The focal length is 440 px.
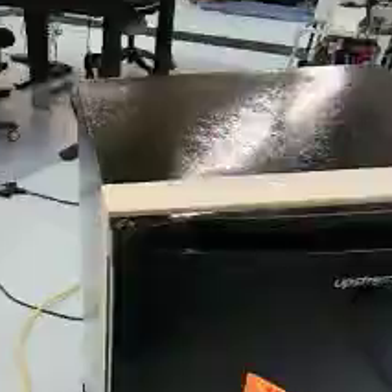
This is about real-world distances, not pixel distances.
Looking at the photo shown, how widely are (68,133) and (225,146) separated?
2290 mm

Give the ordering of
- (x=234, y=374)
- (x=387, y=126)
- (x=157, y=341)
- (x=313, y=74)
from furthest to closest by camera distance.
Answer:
1. (x=313, y=74)
2. (x=387, y=126)
3. (x=234, y=374)
4. (x=157, y=341)

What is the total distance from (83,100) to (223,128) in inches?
7.73

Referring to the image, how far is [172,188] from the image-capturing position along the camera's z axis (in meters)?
0.428

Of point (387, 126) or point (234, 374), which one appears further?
point (387, 126)

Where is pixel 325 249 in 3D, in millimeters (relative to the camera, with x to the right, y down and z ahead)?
(106, 49, 421)

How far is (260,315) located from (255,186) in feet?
0.396

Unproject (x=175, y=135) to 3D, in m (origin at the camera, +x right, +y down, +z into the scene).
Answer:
(-0.026, -0.067, 0.539)

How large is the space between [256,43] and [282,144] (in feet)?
14.886

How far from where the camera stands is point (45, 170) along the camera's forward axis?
2.193 meters

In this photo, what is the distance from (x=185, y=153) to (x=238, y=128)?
0.317ft

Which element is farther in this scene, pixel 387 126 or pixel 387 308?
pixel 387 126

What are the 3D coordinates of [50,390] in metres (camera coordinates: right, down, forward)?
(-0.367, 0.509, 1.047)

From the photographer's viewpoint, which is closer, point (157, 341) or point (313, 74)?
point (157, 341)

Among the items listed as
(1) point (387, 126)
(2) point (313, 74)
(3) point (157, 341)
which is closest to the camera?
(3) point (157, 341)

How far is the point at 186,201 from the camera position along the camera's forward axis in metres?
0.409

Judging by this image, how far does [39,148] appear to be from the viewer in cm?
242.8

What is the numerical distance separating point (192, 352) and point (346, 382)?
198mm

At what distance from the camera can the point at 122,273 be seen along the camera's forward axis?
376 millimetres

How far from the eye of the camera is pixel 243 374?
0.483 m

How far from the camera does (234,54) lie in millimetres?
4662

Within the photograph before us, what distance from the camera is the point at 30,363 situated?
1111 mm

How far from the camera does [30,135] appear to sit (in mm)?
2578
